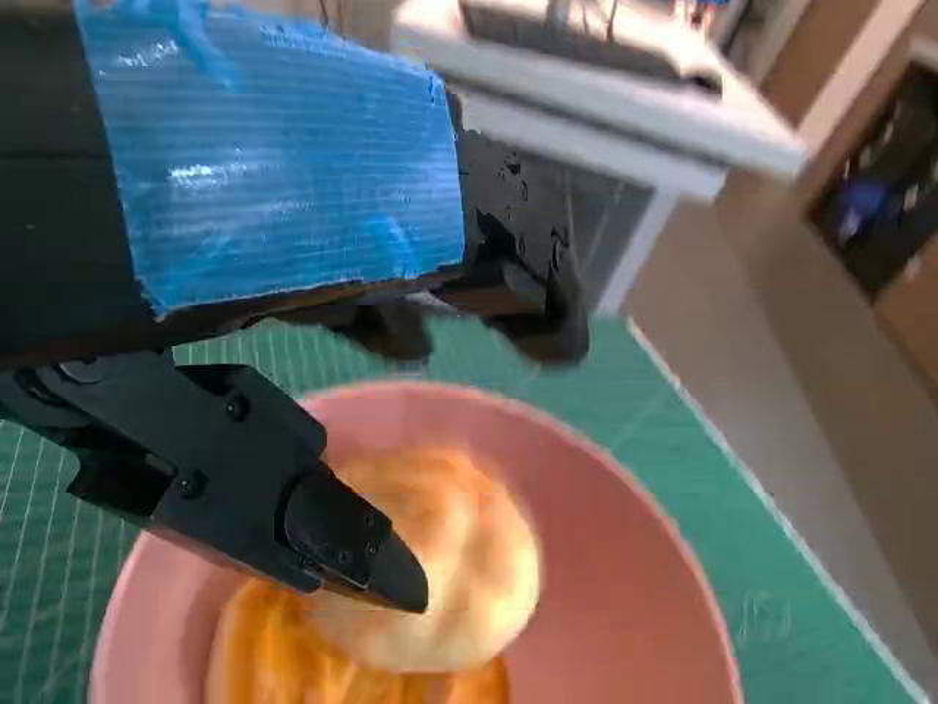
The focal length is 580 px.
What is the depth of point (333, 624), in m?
0.17
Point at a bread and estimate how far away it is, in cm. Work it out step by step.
Location: (458, 517)
Opposite edges: (413, 671), (449, 451)
Span in pixels = sqrt((449 - 413)^2 + (671 - 451)^2) = 223 px
Real span ≈ 7.1 cm
Depth = focal length * real span / span in pixels = 580 * 7.1 / 223 = 18.5 cm
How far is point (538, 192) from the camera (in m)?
0.12
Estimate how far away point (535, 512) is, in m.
0.24
